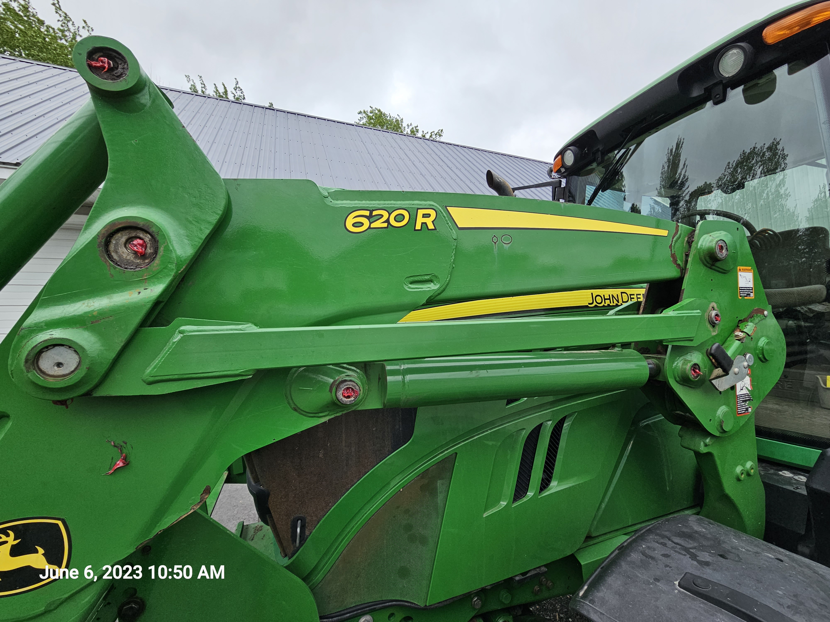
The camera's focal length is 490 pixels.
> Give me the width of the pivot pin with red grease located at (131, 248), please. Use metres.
0.1m
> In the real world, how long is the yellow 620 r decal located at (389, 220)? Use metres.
0.2m
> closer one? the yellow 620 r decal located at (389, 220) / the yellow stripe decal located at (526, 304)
The yellow 620 r decal
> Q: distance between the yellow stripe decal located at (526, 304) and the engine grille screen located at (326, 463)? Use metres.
0.8m
